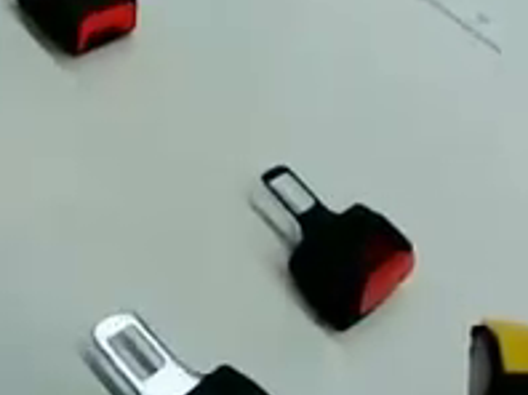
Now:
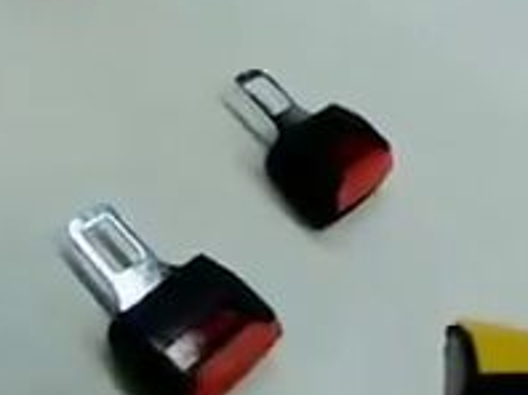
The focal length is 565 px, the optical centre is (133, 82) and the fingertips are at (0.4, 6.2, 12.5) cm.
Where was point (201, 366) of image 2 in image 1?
out of view
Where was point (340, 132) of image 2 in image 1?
[364, 233]
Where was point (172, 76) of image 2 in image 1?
[196, 172]
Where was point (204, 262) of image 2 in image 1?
[227, 372]
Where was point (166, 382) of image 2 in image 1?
out of view
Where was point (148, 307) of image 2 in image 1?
out of view
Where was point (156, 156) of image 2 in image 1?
[180, 257]
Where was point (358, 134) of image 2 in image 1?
[382, 236]
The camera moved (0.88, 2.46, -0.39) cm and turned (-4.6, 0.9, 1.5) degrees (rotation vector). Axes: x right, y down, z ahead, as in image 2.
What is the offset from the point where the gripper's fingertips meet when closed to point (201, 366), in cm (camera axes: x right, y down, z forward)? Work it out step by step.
Same point in image 1: out of view, so can't triangulate
Depth by eye ≈ 16.5 cm
Right of the camera ≈ 2.2 cm
Down from the camera ≈ 9.2 cm
From the fingertips = (right, down, depth) - fingertips = (2.2, 9.2, 16.5) - (0.4, 6.2, 12.5) = (1.8, 3.0, 4.0) cm
Is that point where the fingertips would close? no
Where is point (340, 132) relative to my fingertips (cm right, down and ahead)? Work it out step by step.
Same point in image 1: (364, 233)
Lens distortion: too large to triangulate
Depth by eye ≈ 23.9 cm
Right of the camera ≈ 9.2 cm
Down from the camera ≈ 2.2 cm
From the fingertips = (right, down, depth) - fingertips = (9.2, 2.2, 23.9) - (0.4, 6.2, 12.5) = (8.8, -4.0, 11.4) cm
Is that point where the fingertips would close? no
